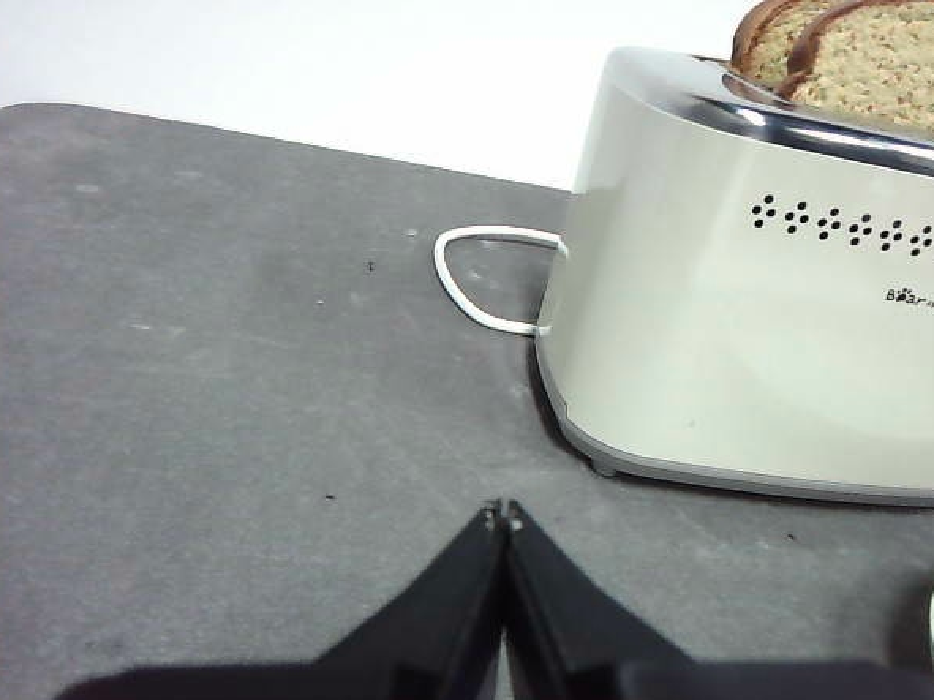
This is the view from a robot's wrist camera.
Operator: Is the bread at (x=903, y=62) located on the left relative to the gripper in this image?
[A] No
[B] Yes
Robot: [A] No
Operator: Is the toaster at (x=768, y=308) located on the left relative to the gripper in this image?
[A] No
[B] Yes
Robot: [A] No
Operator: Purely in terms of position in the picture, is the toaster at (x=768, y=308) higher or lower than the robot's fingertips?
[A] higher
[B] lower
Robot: [A] higher
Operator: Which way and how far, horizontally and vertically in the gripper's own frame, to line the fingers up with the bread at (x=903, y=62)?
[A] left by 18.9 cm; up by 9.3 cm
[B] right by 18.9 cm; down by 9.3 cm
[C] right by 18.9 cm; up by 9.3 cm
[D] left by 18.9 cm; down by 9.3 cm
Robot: [C] right by 18.9 cm; up by 9.3 cm
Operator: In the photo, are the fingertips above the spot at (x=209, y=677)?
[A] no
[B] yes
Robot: [B] yes
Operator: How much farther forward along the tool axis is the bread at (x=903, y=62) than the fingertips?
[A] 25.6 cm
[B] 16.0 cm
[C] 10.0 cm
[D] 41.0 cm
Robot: [A] 25.6 cm
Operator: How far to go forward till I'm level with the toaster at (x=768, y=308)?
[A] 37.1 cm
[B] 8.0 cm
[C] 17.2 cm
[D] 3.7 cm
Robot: [C] 17.2 cm
